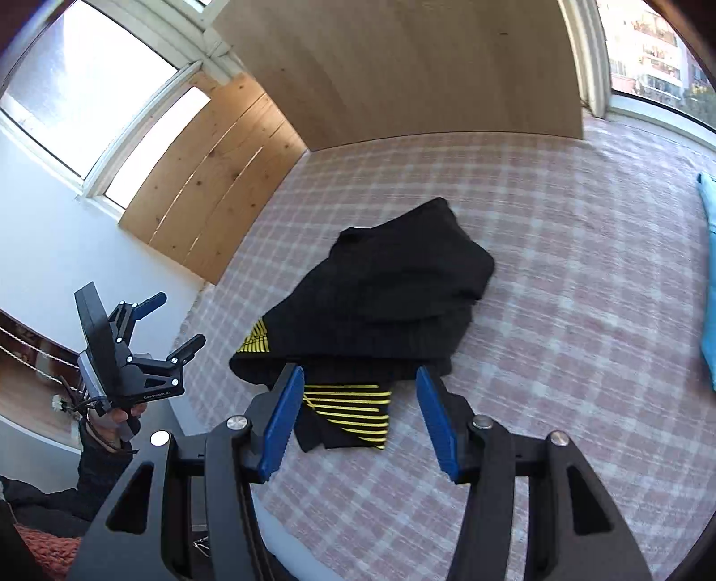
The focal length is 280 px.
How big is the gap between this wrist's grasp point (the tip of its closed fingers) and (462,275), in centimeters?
16.1

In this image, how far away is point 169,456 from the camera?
2.12 inches

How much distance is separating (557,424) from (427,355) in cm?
13.4

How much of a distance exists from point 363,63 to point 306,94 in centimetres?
14.6

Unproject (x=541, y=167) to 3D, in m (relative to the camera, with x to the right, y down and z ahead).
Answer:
(0.226, -0.162, 0.258)

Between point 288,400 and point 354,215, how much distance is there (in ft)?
1.112

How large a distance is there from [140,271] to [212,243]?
7.52 inches

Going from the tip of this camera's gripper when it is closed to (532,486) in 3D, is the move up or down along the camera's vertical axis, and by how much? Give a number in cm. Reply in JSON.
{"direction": "down", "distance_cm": 2.1}

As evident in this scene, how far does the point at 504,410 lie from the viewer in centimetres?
19.5

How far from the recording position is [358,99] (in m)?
0.379

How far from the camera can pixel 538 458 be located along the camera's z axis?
5.8cm

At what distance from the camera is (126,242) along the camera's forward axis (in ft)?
1.439

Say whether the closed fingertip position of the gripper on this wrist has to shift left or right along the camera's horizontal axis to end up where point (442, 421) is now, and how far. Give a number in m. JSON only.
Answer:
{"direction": "right", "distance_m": 0.026}

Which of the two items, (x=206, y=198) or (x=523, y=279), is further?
(x=206, y=198)

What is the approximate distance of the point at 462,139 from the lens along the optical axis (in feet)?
1.131

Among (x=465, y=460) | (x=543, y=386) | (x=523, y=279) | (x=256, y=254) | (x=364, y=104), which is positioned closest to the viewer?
(x=465, y=460)

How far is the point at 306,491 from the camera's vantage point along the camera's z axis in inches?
9.91

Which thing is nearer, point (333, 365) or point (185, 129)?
point (333, 365)

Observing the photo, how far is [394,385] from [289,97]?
1.764 ft

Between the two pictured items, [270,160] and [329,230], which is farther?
[270,160]

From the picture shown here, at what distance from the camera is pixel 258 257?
1.643 ft

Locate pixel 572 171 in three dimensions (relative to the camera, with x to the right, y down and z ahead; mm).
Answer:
(257, -153, 232)

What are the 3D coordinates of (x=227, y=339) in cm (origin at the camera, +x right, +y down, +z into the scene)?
(-23.6, 7.4, 45.0)

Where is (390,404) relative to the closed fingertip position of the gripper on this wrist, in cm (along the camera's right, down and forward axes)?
(2.9, 6.5, 12.2)

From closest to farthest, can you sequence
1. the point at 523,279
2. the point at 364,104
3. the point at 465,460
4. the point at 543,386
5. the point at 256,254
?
the point at 465,460
the point at 543,386
the point at 523,279
the point at 364,104
the point at 256,254

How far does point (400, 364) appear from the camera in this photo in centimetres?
24.4

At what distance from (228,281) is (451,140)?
1.637 feet
